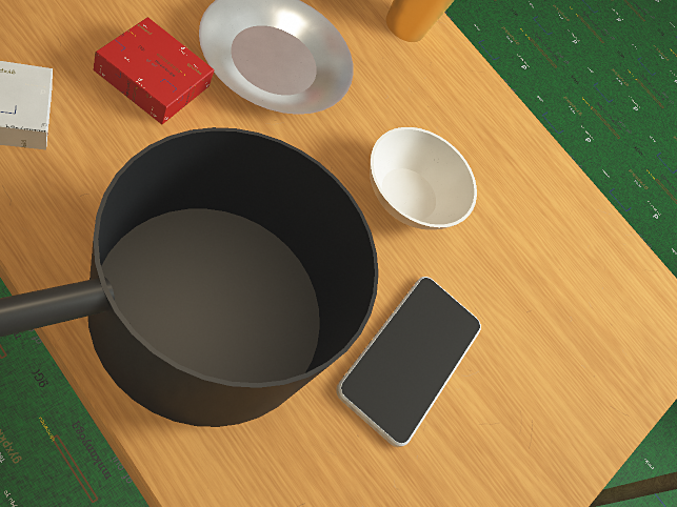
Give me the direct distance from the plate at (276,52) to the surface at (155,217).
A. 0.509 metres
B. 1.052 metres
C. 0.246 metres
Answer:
C. 0.246 metres
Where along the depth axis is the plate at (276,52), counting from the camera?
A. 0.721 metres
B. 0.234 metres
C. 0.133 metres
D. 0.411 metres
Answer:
A. 0.721 metres
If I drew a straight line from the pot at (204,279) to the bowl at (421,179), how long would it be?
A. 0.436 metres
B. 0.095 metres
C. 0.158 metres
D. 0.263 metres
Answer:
D. 0.263 metres
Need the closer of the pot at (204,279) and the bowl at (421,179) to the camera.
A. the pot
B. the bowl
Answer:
A. the pot
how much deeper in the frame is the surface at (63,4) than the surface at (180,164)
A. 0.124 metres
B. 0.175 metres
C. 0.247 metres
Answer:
A. 0.124 metres
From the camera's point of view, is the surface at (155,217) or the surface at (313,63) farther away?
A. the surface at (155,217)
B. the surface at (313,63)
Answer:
B. the surface at (313,63)
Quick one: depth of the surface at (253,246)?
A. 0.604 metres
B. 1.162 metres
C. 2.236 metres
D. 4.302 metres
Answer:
A. 0.604 metres
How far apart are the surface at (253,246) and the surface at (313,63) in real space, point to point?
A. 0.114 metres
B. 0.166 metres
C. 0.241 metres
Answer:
C. 0.241 metres
